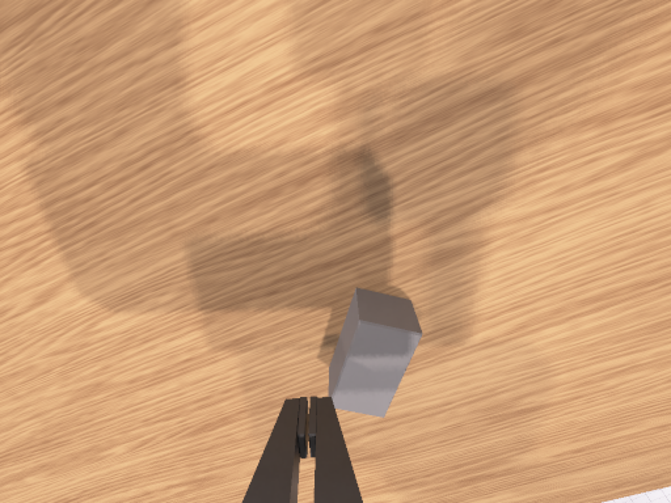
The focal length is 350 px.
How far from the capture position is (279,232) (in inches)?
5.71

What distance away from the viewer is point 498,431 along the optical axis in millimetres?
197

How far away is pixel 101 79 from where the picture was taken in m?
0.121

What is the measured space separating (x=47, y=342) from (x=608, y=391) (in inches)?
11.22

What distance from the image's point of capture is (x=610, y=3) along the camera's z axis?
111mm

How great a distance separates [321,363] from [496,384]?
0.091 m

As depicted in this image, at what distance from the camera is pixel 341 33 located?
0.377 ft

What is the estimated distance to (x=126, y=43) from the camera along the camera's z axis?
11.6 cm

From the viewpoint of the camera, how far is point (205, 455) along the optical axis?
0.206 m

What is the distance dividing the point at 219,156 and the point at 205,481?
0.201 meters

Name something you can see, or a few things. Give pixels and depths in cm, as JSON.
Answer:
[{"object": "block", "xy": [372, 353], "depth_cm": 14.0}]

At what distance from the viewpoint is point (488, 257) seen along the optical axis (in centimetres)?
15.0

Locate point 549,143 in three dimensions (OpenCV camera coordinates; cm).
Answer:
(8.0, -4.0, 13.0)

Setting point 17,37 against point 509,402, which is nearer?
point 17,37

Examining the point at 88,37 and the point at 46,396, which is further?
the point at 46,396

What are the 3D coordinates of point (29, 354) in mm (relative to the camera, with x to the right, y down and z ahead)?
(-152, 51, 173)

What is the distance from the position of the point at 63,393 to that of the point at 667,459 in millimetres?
344

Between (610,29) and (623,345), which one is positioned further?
(623,345)
